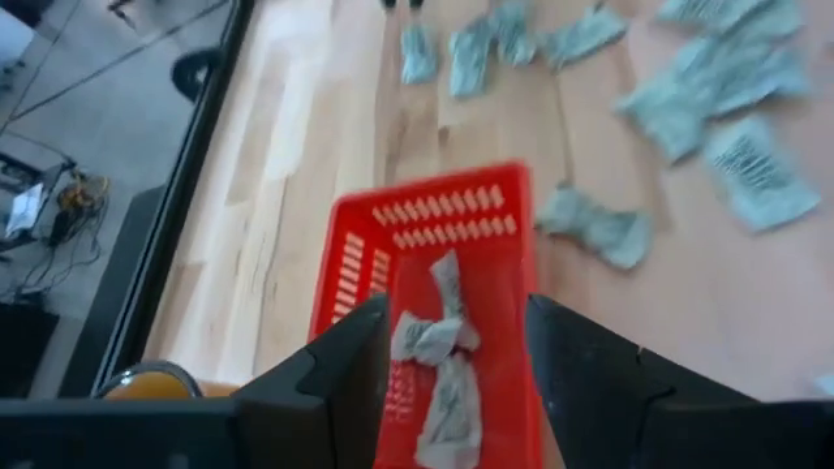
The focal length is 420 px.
### Sideways move to line up with the red basket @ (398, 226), please. Round it.
1 inch to the left

### Is the red basket still farther away than 10 inches along the line the tool tip is pointing? Yes or no?
No

